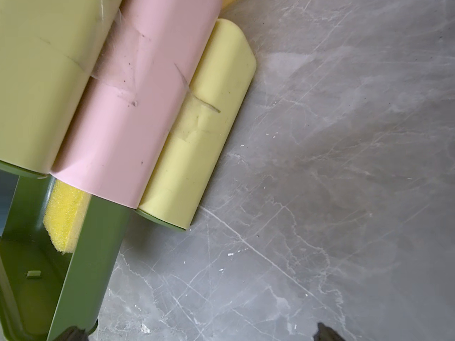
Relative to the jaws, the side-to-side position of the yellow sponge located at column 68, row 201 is 139 mm to the left.
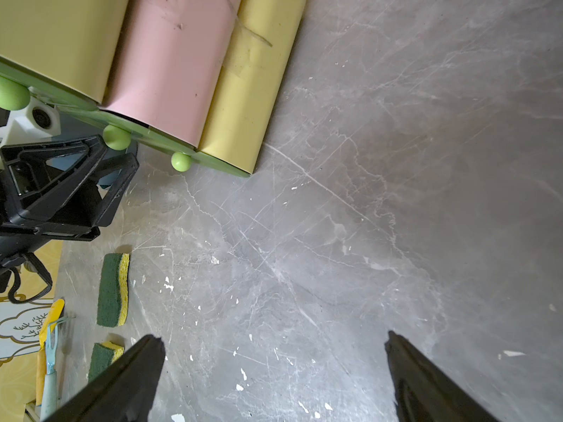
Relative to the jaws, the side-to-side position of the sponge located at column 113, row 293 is 257 mm to the left.
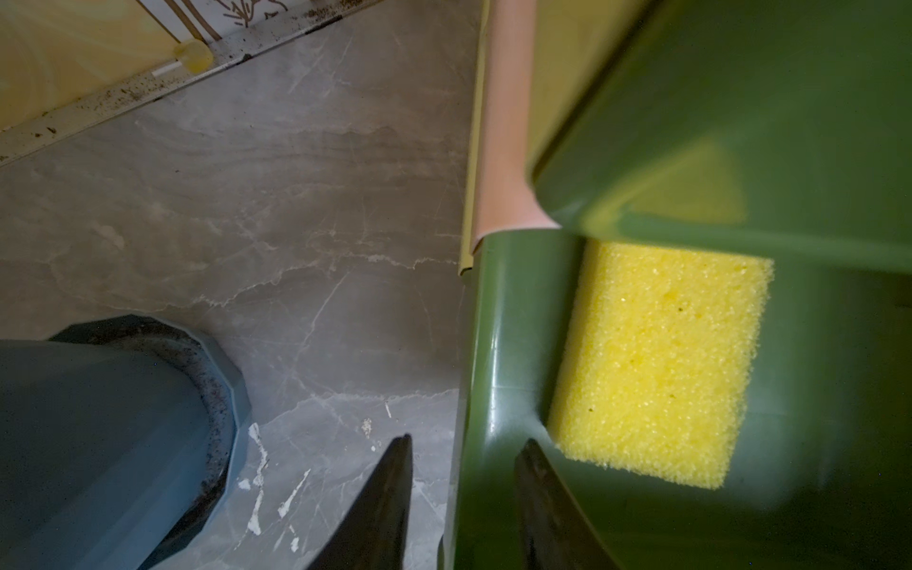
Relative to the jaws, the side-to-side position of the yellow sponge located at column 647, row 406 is 74 mm to the right.
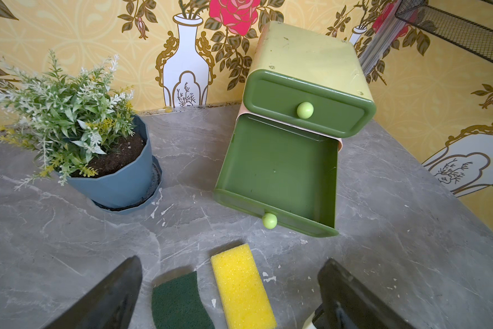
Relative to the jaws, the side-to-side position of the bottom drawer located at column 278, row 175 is 100 mm to the right.
